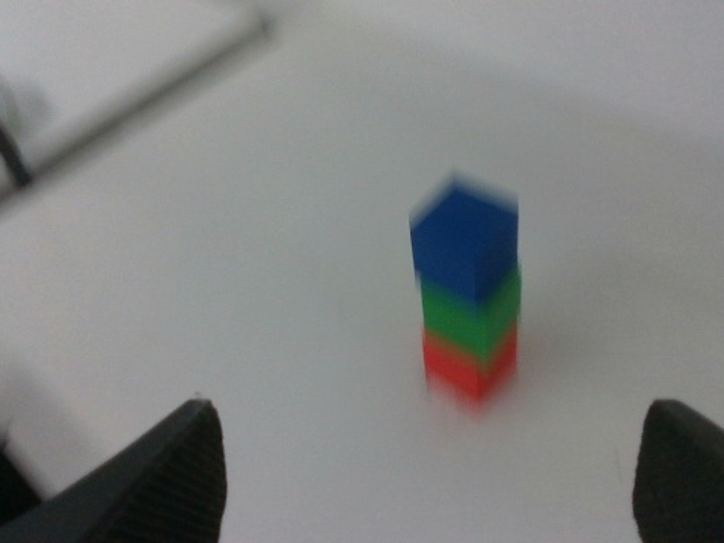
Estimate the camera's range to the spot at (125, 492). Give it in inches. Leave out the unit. 3.3
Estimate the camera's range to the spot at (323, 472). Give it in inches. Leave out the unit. 18.6
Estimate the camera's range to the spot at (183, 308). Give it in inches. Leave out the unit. 23.4
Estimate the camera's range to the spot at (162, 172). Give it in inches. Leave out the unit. 28.8
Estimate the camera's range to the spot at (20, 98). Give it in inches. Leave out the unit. 33.9
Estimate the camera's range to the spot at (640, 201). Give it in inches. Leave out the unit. 24.1
